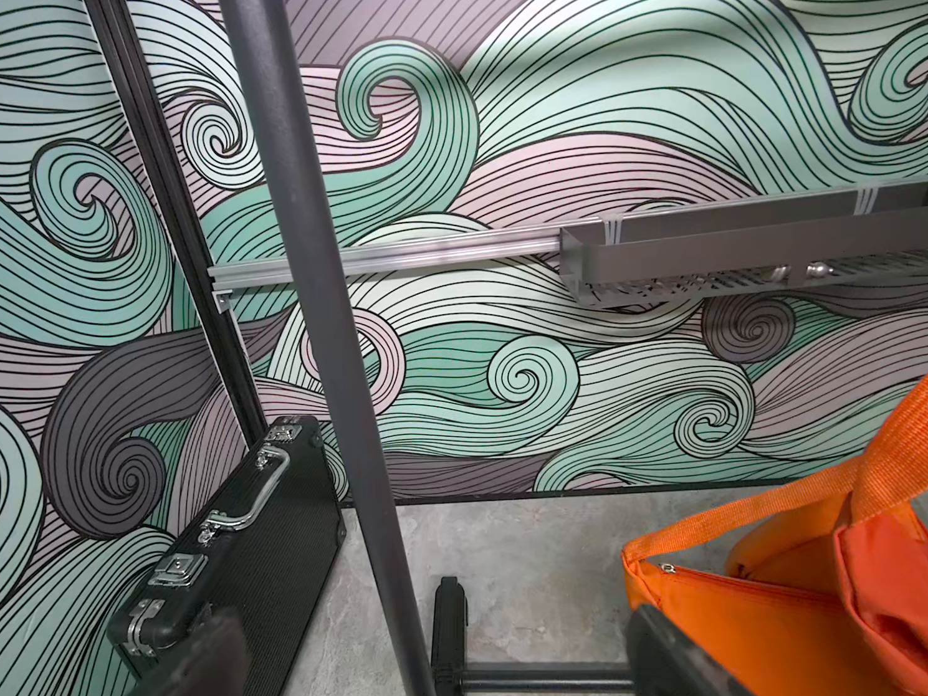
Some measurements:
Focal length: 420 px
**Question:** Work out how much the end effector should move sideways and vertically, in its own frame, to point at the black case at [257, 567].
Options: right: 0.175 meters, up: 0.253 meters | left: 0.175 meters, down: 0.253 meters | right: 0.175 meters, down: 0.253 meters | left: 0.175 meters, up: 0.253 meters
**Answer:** left: 0.175 meters, down: 0.253 meters

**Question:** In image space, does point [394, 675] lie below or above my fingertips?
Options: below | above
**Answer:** below

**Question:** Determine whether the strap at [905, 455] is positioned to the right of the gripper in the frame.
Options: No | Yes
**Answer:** Yes

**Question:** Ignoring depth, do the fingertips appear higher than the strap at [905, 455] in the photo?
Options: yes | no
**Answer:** no

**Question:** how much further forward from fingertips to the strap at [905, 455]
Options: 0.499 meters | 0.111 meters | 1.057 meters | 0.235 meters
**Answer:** 0.111 meters

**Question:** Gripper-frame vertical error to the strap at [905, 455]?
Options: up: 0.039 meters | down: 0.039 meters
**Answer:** down: 0.039 meters

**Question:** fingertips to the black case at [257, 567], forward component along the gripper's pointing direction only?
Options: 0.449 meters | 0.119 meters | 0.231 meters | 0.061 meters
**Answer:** 0.231 meters

